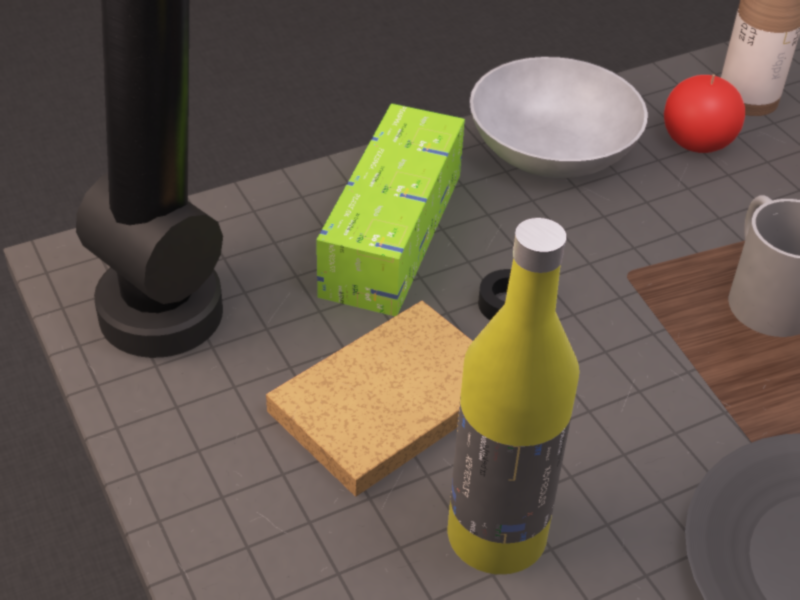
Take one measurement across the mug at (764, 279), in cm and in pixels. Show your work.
Real size: about 12.3 cm
Endpoints: (764, 196), (764, 333)
Size in the image = 333 - 196 = 137 px
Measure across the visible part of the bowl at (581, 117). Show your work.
Real size: about 17.5 cm
Endpoints: (473, 117), (646, 117)
Size in the image = 646 - 473 = 173 px
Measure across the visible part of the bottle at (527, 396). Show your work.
Real size: about 7.3 cm
Endpoints: (461, 390), (573, 401)
Size in the image = sqrt((573 - 461)^2 + (401 - 390)^2) = 113 px
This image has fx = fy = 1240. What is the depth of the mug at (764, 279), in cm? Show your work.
Distance from the camera = focal length * real size / size in the image = 1240 * 12.3 / 137 = 111.3 cm
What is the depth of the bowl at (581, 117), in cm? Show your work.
Distance from the camera = focal length * real size / size in the image = 1240 * 17.5 / 173 = 125.4 cm
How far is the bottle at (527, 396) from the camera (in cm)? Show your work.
Distance from the camera = focal length * real size / size in the image = 1240 * 7.3 / 113 = 80.1 cm
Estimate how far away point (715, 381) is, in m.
1.061
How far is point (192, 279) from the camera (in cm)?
103.0
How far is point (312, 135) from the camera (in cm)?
240.0
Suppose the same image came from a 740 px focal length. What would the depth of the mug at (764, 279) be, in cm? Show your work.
Distance from the camera = focal length * real size / size in the image = 740 * 12.3 / 137 = 66.4 cm
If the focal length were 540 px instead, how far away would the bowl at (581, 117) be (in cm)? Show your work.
Distance from the camera = focal length * real size / size in the image = 540 * 17.5 / 173 = 54.6 cm
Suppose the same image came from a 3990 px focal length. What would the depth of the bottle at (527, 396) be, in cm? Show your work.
Distance from the camera = focal length * real size / size in the image = 3990 * 7.3 / 113 = 257.8 cm
